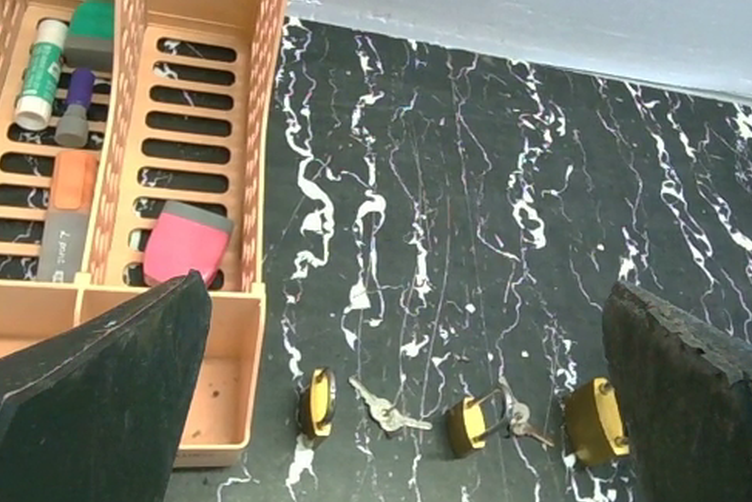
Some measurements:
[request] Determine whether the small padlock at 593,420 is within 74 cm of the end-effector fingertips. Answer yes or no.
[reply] Yes.
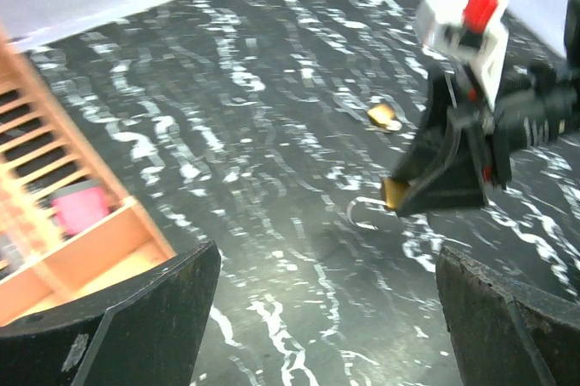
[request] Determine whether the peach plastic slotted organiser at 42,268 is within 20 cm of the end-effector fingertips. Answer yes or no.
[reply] No.
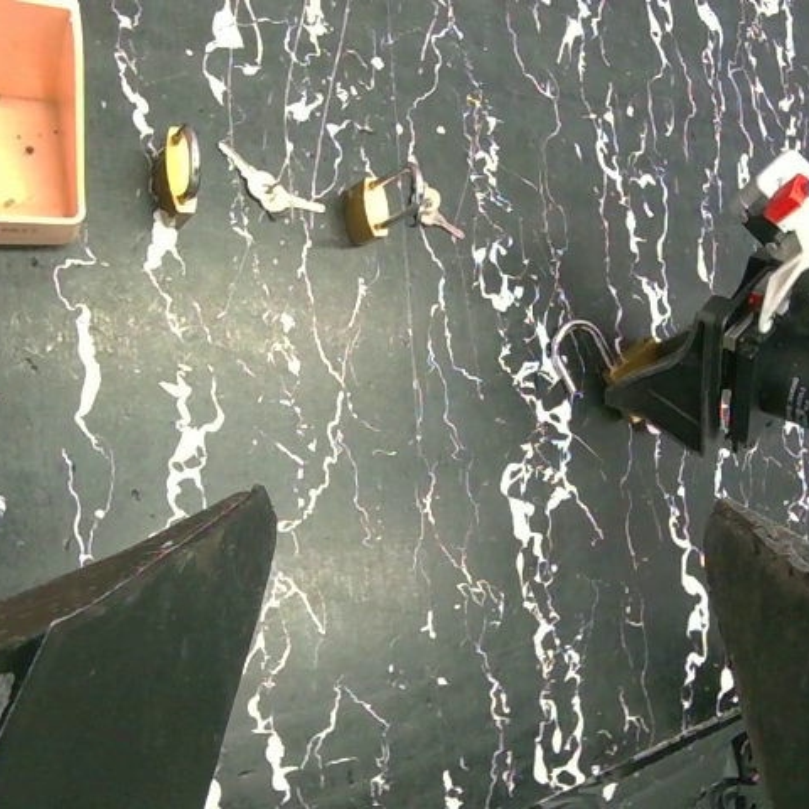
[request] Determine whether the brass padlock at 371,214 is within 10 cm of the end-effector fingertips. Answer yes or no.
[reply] No.
